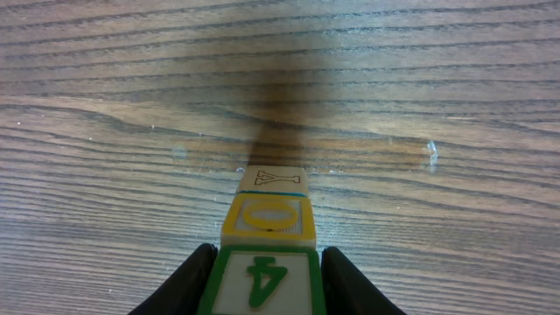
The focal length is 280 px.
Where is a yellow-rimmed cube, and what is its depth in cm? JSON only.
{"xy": [269, 219], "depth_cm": 9.3}
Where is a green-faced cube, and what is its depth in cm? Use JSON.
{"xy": [265, 276], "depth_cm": 7.0}
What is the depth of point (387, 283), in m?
0.162
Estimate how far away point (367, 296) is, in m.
0.064
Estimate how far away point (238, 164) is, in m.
0.145
